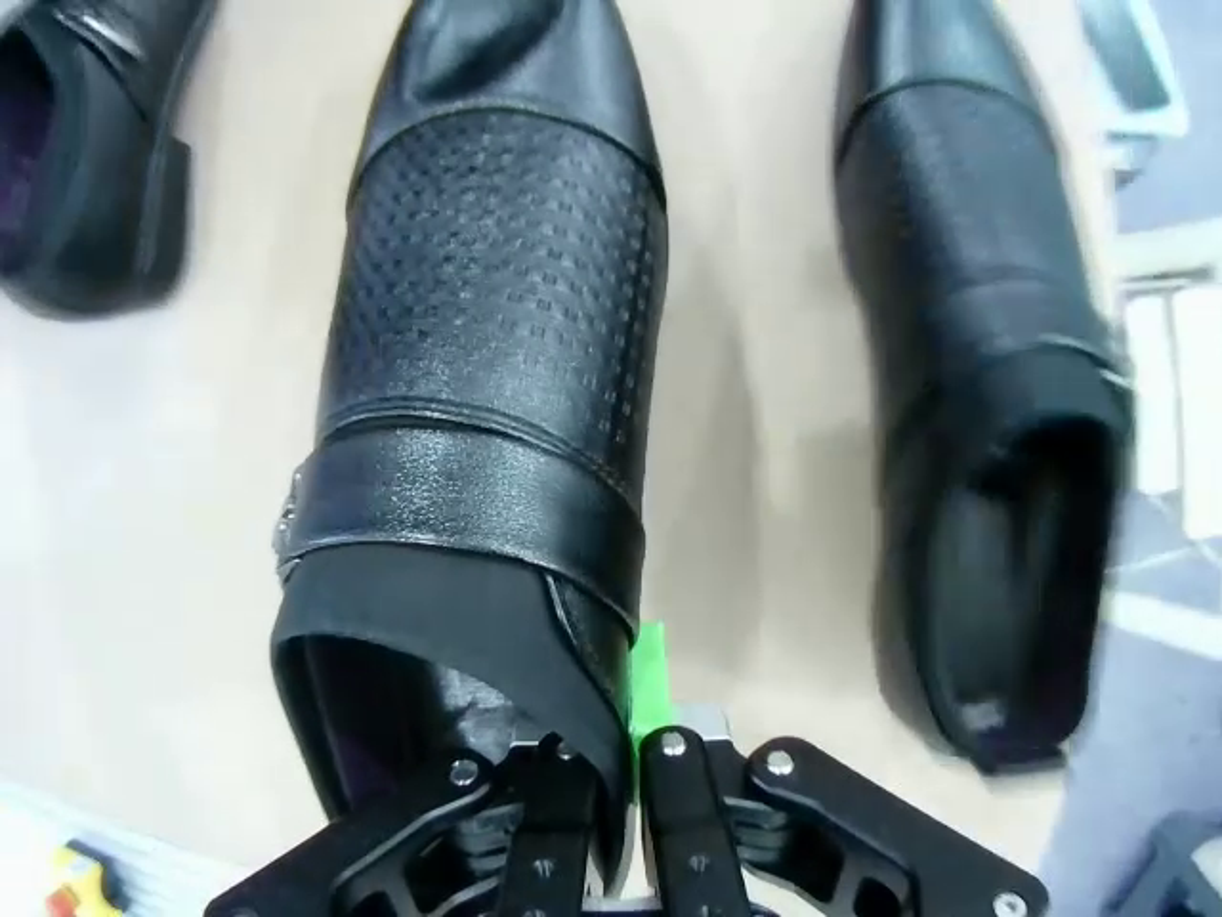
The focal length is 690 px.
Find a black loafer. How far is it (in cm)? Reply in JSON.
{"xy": [464, 539], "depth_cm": 10.2}
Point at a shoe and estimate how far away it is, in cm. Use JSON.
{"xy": [999, 371], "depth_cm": 13.4}
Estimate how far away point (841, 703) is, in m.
0.26
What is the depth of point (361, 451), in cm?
10.9
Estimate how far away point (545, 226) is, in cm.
12.2
